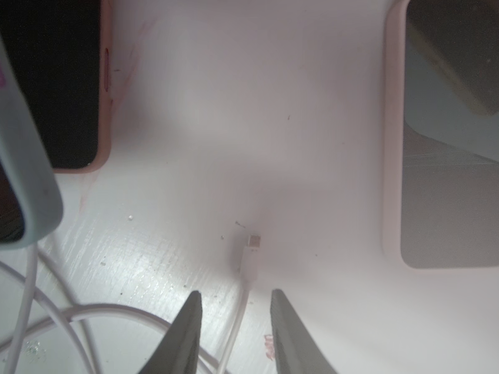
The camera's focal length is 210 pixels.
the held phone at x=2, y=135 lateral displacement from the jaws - Left: 6 cm.
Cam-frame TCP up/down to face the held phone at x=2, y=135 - Up.
